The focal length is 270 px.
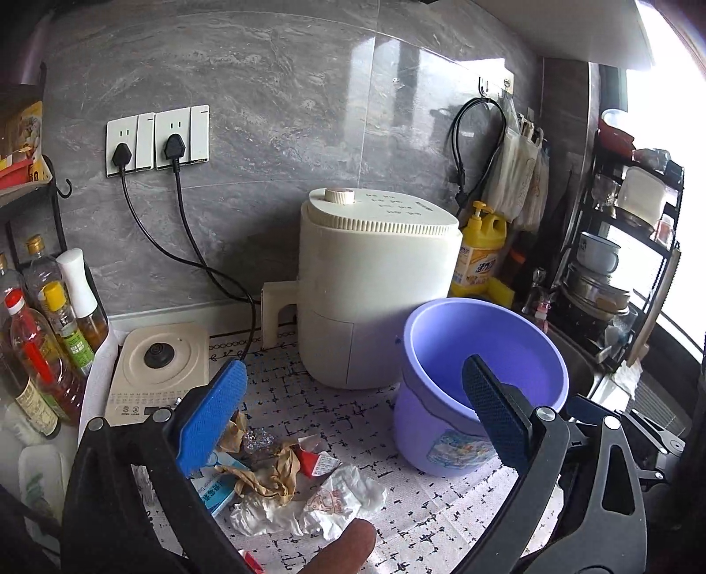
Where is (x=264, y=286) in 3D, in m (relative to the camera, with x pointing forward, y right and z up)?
(0.378, -0.126, -0.005)

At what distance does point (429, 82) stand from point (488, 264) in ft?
1.485

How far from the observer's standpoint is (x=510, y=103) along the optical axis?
1.596 feet

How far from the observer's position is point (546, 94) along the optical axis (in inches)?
20.52

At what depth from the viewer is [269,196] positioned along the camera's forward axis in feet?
1.370

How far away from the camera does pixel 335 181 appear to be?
0.454 meters

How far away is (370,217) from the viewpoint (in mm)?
278

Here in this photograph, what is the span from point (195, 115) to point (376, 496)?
548 mm

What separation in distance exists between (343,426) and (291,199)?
36.3cm

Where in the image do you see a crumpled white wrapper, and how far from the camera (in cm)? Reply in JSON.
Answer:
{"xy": [340, 501], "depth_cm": 22.4}

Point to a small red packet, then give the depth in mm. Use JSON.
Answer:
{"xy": [316, 462], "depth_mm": 258}

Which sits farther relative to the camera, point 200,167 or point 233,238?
point 233,238

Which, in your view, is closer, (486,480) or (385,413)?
(486,480)

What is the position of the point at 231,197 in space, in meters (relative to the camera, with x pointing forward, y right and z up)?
(0.390, -0.193, 0.137)

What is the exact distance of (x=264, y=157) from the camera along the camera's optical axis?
0.381 m

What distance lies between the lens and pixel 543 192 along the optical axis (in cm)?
57.8

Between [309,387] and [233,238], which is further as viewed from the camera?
[233,238]

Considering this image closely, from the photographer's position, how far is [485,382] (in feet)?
0.292

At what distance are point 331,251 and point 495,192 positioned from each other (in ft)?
1.594
